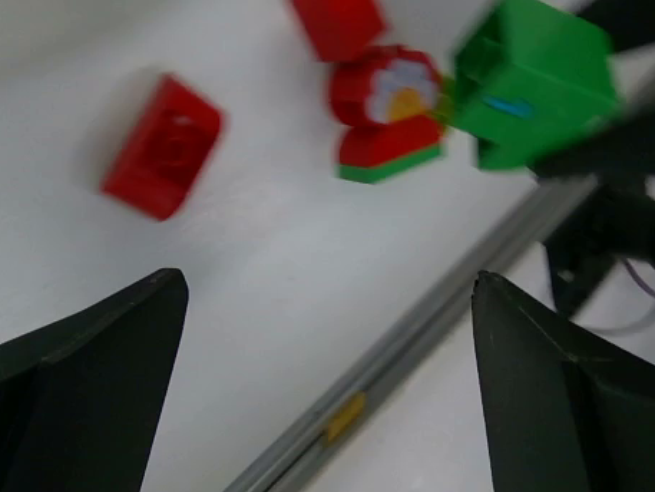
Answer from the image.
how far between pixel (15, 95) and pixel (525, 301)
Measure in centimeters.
21.1

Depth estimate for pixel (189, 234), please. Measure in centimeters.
28.7

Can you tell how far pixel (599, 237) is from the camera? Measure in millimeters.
536

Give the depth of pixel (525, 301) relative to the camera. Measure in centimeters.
11.6

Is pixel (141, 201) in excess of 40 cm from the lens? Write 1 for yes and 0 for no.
0

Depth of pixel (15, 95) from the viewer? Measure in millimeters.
225

